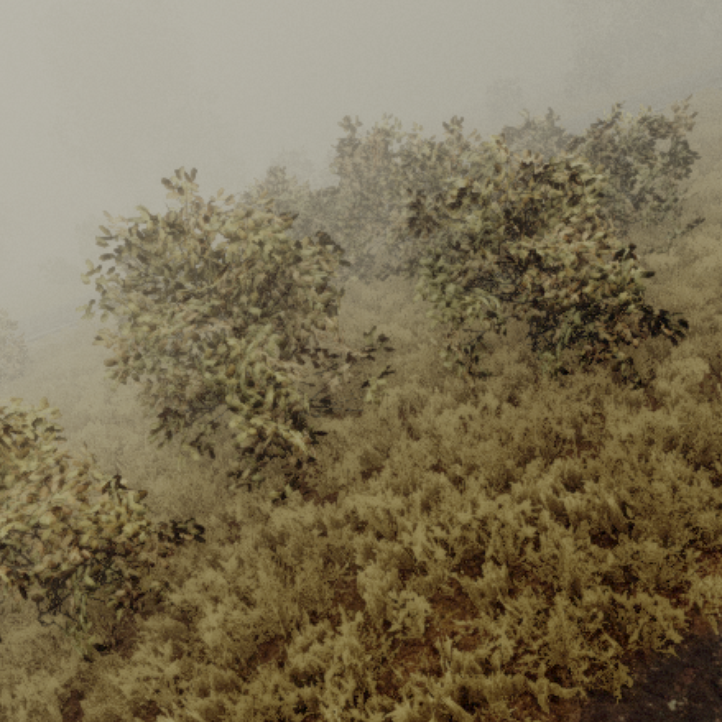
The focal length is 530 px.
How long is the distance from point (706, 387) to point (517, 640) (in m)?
3.96

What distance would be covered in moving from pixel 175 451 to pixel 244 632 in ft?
14.2

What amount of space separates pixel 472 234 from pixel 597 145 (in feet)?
16.2

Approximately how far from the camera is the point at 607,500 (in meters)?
4.57

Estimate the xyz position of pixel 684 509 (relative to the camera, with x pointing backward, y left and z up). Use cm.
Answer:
(-435, -273, -125)

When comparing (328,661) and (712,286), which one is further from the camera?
(712,286)

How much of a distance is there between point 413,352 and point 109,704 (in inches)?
244

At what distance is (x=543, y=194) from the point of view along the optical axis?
625 cm

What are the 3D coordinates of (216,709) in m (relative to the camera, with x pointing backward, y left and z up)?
(-4.26, 1.19, -2.89)

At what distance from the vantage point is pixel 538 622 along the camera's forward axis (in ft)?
12.7

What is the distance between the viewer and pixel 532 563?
4.70m

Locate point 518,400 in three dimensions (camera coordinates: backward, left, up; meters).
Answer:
(-6.89, -2.08, -0.53)

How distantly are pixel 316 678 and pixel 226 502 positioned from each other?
318 centimetres

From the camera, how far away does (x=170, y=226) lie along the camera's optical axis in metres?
5.95

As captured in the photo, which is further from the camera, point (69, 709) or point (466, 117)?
point (466, 117)

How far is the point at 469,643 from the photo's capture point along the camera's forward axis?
420 centimetres

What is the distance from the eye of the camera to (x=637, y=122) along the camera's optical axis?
9.40 meters

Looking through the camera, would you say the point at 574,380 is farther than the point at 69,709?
Yes

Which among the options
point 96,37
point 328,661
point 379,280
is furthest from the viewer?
point 96,37

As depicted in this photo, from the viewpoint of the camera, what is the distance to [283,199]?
12341mm

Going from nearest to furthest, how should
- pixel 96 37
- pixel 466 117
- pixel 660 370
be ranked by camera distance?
pixel 660 370 → pixel 96 37 → pixel 466 117
